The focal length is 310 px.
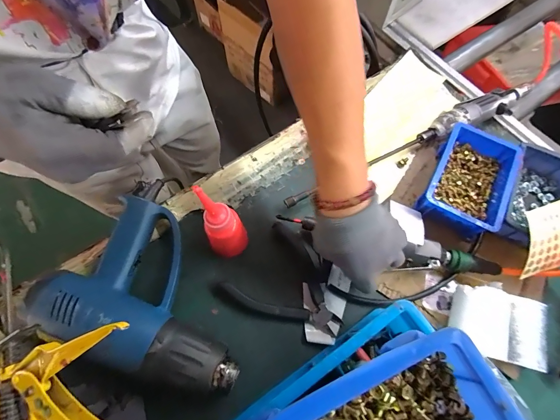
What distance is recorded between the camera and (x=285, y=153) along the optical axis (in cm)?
48.6

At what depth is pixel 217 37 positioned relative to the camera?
5.255ft

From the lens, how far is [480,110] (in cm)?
47.2

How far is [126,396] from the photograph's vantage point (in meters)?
0.351

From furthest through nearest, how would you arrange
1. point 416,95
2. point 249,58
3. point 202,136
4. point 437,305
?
point 249,58 → point 202,136 → point 416,95 → point 437,305

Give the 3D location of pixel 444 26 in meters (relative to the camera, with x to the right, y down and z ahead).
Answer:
(0.356, -0.396, 0.644)

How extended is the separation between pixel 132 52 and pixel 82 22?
149mm

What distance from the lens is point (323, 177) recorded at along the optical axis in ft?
0.990

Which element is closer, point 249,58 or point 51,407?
point 51,407

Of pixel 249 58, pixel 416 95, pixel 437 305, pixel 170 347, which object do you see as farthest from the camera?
pixel 249 58

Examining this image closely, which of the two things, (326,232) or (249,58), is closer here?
(326,232)

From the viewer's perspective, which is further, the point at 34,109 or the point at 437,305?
the point at 437,305

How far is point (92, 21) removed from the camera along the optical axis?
11.02 inches

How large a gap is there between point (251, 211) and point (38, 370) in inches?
10.88

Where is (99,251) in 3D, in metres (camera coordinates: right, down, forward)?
(-0.242, 0.056, 0.418)

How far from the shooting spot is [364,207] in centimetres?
30.8

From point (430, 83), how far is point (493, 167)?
0.675ft

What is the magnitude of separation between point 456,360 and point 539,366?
201 millimetres

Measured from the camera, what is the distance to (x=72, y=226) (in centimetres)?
127.3

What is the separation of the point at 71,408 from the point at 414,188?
0.473 meters

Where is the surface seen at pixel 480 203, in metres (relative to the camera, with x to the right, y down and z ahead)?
(0.281, -0.009, 0.422)

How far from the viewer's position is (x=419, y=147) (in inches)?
19.50

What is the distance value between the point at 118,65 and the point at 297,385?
17.60 inches
